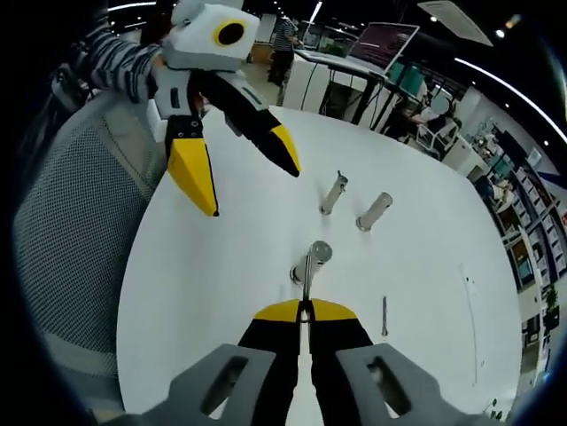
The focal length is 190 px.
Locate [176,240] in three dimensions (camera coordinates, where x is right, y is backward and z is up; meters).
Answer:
(-0.137, -0.187, -0.026)

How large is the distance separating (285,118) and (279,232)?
1.036 feet

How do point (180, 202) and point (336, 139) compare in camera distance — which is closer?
point (180, 202)

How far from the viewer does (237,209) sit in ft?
0.76

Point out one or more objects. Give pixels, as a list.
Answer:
- cotter pin (306, 276)

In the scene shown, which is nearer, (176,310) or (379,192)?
(176,310)

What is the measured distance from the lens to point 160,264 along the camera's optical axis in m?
0.17

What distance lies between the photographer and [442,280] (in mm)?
242

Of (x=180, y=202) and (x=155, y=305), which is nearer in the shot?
(x=155, y=305)

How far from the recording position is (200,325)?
0.472 feet

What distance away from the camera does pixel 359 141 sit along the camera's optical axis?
1.413ft

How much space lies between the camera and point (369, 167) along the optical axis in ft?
1.21

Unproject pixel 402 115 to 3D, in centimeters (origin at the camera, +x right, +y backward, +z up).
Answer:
(128.5, -172.5, 120.6)

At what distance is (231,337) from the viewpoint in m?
0.15

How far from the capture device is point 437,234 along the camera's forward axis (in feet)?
1.00

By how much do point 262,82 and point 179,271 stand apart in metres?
3.64

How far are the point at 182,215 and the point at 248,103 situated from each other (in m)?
0.15

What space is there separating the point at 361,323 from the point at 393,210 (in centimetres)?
21.0
